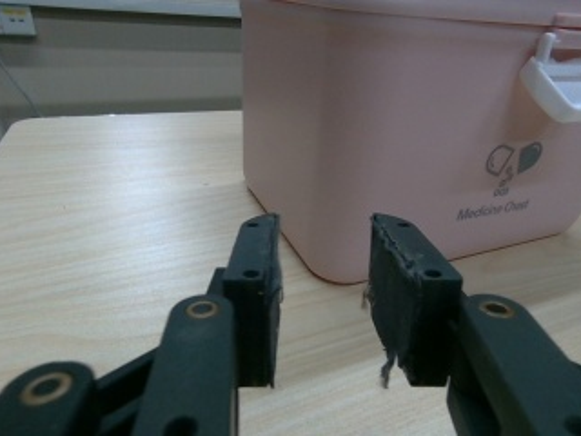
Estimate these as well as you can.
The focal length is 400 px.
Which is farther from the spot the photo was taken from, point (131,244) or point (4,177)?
point (4,177)
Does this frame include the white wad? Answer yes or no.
no
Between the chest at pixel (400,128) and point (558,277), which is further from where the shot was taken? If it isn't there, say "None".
point (558,277)
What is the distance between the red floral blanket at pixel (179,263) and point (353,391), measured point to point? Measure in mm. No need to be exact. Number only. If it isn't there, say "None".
None
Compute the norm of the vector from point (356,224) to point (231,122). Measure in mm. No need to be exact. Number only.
300
